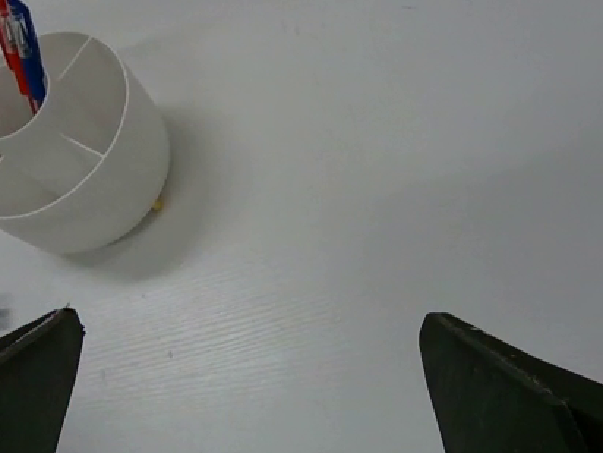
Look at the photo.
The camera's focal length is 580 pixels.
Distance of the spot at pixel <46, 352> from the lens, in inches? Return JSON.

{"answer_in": 4.8}

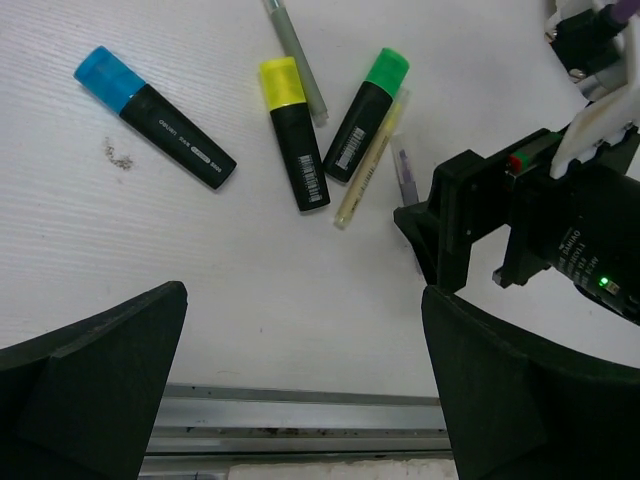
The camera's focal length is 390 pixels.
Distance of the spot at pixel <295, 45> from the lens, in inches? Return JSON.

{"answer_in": 10.7}

